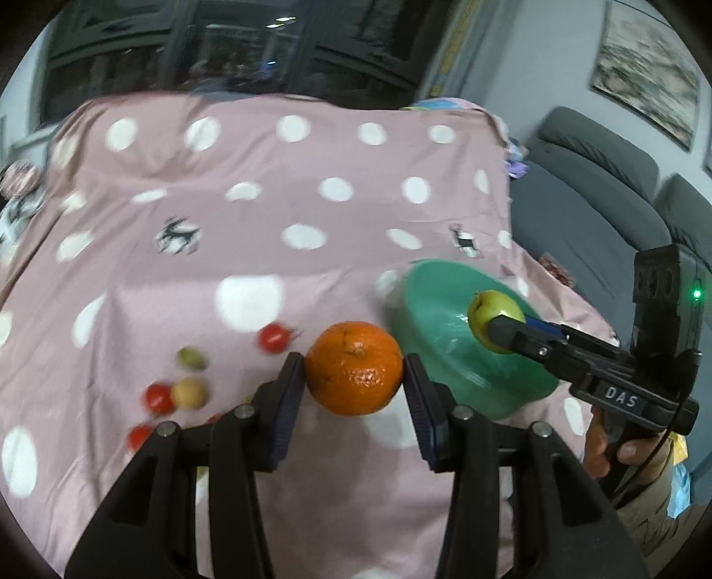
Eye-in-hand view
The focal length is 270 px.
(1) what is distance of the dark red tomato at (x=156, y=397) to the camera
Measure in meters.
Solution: 0.155
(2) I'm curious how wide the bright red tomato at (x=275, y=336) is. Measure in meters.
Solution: 0.030
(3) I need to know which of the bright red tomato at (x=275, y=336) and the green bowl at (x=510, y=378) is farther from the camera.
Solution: green bowl
